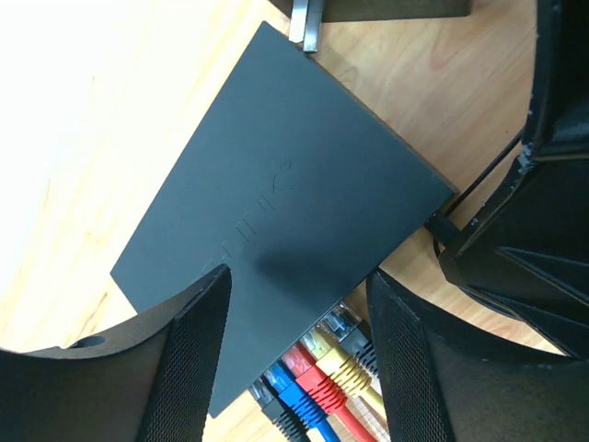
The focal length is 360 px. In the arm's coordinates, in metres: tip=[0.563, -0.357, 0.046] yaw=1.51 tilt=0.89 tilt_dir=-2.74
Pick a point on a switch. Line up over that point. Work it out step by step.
Switch: pixel (286, 184)
Where the gripper would land: (297, 273)
Offset right in the image: about -0.003 m
Offset up in the image: about 0.037 m
Image right, in the arm's axes = (cos(yaw), sin(yaw)) = (cos(1.51), sin(1.51)) = (0.061, 0.998)
Image up, in the arm's axes = (-sin(yaw), cos(yaw)) = (-0.998, 0.061)
Move = offset right * image right + offset up * image up = -0.003 * (0.061, 0.998) + 0.037 * (-0.998, 0.061) = (-0.037, -0.001) m
Target = tip + move = (0.563, -0.357) + (-0.037, -0.001) = (0.526, -0.358) m
Length of the move = sqrt((-0.037)^2 + (-0.001)^2) = 0.037 m
Lined up already (within 0.02 m)? 0.037 >= 0.02, so no
